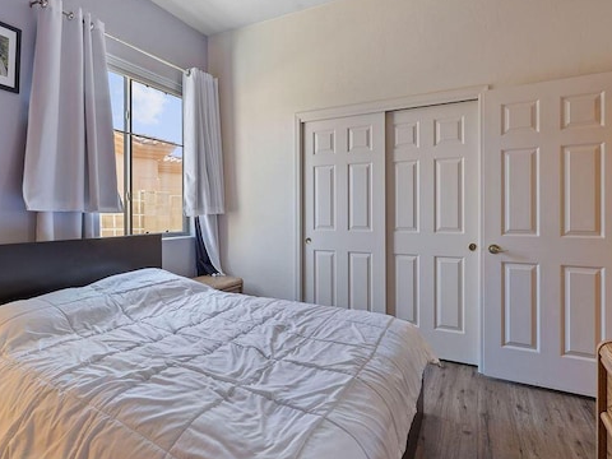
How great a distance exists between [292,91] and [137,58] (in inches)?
51.9

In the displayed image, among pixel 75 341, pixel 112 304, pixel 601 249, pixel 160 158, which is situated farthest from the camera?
pixel 160 158

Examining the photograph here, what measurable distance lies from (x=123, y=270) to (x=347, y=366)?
6.27 feet

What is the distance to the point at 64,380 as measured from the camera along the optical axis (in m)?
1.13

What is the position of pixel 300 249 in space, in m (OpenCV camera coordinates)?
(-0.06, 0.18, 3.32)

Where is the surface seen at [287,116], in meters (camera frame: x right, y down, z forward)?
(-0.18, -1.03, 3.38)

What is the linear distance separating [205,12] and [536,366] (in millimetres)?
3810

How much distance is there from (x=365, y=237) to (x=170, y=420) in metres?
2.36

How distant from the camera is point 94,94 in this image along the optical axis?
239 cm

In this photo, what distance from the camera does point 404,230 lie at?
3013 millimetres

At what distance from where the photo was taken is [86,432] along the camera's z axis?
950mm

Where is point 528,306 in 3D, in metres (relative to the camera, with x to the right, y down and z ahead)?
(1.49, 0.52, 2.55)

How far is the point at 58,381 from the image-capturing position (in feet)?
3.69

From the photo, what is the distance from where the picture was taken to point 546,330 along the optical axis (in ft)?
8.18

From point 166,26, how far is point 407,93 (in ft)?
7.02

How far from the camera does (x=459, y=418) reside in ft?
6.79

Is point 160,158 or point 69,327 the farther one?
point 160,158

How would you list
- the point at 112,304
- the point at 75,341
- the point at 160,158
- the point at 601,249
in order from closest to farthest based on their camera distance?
1. the point at 75,341
2. the point at 112,304
3. the point at 601,249
4. the point at 160,158

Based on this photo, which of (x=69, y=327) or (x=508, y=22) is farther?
(x=508, y=22)

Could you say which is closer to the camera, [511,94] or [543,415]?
[543,415]

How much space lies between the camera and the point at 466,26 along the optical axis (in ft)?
9.13

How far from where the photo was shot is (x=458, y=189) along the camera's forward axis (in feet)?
9.29

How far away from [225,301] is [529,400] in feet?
6.49
